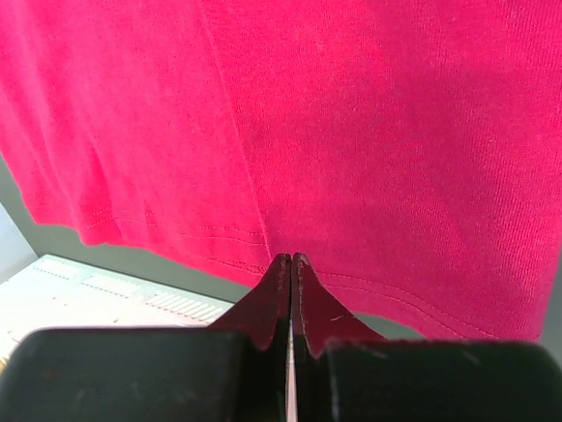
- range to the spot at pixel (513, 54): 0.098m
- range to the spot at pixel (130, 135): 0.199m
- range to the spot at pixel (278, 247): 0.178m
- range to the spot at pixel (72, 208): 0.251m
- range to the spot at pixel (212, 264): 0.224m
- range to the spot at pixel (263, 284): 0.111m
